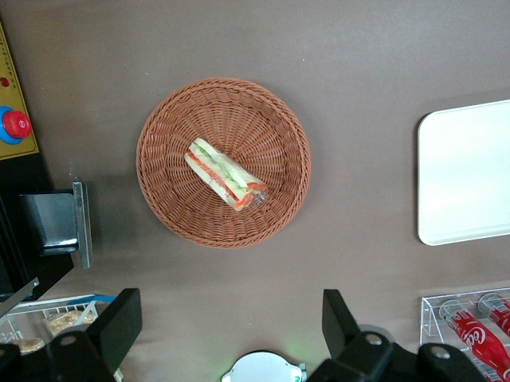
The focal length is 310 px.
**How far must I translate sideways so my jaws align with the round reddish-brown basket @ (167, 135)? Answer in a sentence.**
The off-center distance of the round reddish-brown basket from the gripper centerline is 0.142 m to the left.

**How big a vertical shift, in the gripper's frame, aims the gripper at the round reddish-brown basket? Answer in a sentence.**
In the gripper's frame, the round reddish-brown basket's up/down displacement from the approach line is 0.092 m up.

**Gripper needs to face the sandwich. What's the shift across and up/down? Answer in a sentence.**
To line the gripper up with the sandwich, it should move 0.033 m to the left and 0.031 m up.

**How far must I push the gripper forward so the fingertips line up with the round reddish-brown basket? Answer in a sentence.**
The axial distance from the jaws to the round reddish-brown basket is 0.396 m.

**What is the forward (approach-axis) distance from the jaw tips to the sandwich? Answer in a sentence.**
Depth-wise, along the approach, the sandwich lies in front of the fingers by 0.323 m.

